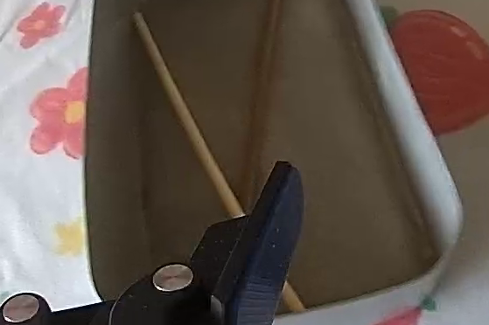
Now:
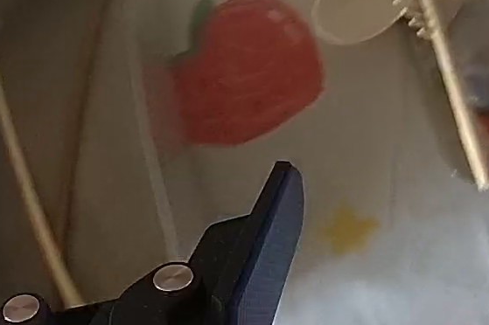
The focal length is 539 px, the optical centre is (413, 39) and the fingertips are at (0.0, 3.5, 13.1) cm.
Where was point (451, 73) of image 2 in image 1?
out of view
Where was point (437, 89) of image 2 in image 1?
out of view
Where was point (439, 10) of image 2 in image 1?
out of view
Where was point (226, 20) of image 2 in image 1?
[410, 29]
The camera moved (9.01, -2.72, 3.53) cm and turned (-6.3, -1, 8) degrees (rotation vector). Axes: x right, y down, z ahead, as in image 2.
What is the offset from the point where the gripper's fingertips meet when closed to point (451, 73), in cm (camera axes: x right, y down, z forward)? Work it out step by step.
In image 1: out of view, so can't triangulate
Estimated depth ≈ 20.2 cm
Right of the camera = (x - centre x) × depth / focal length = (451 - 413) × 20.2 / 539 = 1.4 cm
Down from the camera = (y - centre y) × depth / focal length = (73 - 39) × 20.2 / 539 = 1.3 cm
From the fingertips = (right, down, depth) - fingertips = (1.4, 1.3, 20.2) - (0.0, 3.5, 13.1) = (1.4, -2.2, 7.1) cm
If I closed now, would that point be between the fingertips? no
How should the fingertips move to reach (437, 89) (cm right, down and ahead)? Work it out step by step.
In image 1: out of view, so can't triangulate
Estimated depth ≈ 22.2 cm
Right of the camera = (x - centre x) × depth / focal length = (437 - 413) × 22.2 / 539 = 1.0 cm
Down from the camera = (y - centre y) × depth / focal length = (89 - 39) × 22.2 / 539 = 2.1 cm
From the fingertips = (right, down, depth) - fingertips = (1.0, 2.1, 22.2) - (0.0, 3.5, 13.1) = (1.0, -1.4, 9.1) cm
If I closed now, would that point be between the fingertips? no
